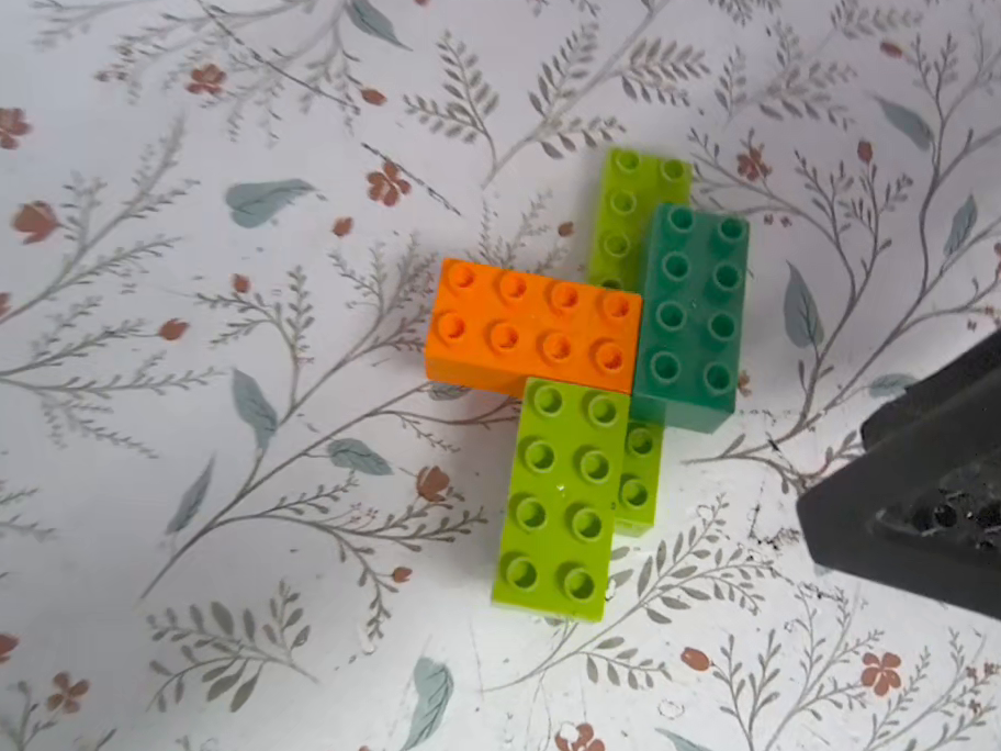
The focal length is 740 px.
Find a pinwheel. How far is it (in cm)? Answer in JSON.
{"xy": [585, 374], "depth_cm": 22.8}
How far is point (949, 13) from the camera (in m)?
0.31
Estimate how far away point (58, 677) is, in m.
0.23
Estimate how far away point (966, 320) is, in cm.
27.9
